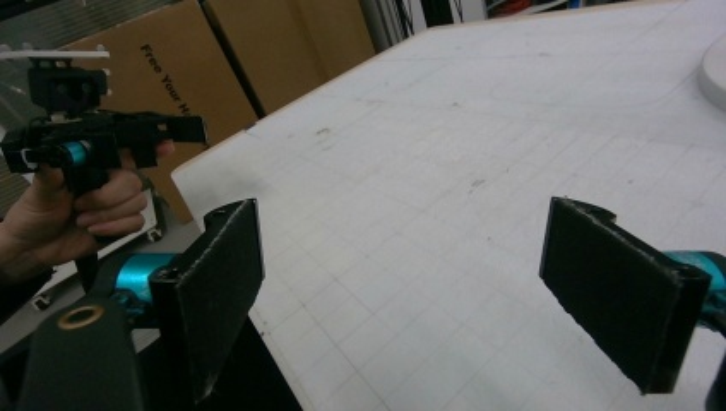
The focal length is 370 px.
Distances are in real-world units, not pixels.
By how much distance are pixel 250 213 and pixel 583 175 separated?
198 mm

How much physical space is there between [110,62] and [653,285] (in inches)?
79.88

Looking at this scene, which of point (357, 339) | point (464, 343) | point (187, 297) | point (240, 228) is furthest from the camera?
point (357, 339)

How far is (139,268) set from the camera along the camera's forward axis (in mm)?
74

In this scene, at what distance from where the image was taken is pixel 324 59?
2023 mm

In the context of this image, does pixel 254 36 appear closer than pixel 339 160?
No

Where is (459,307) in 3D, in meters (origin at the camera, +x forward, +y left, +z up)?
(0.173, -0.045, -0.048)

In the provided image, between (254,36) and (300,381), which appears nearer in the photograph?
(300,381)

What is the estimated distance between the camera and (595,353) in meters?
0.14

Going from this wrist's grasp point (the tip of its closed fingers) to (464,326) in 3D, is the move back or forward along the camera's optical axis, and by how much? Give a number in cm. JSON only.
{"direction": "forward", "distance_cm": 5.1}

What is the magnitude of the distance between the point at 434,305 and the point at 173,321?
0.14m

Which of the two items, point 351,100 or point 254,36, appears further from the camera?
point 254,36

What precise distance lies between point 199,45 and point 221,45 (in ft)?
0.45

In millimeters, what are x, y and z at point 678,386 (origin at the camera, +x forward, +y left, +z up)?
(119, -102, -58)

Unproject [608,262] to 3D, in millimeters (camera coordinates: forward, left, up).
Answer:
(73, -49, -11)

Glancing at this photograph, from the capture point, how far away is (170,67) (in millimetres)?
1720

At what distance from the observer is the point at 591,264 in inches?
3.10

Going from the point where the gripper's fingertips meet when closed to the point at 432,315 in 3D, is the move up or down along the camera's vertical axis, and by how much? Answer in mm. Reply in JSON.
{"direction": "down", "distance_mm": 45}

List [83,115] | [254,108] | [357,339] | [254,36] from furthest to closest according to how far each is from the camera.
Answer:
[254,108] > [254,36] > [83,115] > [357,339]

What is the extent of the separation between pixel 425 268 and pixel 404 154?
13.9 centimetres

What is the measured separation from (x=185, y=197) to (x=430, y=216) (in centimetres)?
30.8

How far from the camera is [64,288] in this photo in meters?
1.89

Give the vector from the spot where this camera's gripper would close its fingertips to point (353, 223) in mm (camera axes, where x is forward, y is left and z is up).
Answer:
(147, 15, -6)

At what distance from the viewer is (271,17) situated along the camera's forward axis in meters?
1.83

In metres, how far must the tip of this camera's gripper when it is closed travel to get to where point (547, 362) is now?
0.09

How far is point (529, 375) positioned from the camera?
0.14 meters

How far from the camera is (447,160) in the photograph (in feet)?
0.93
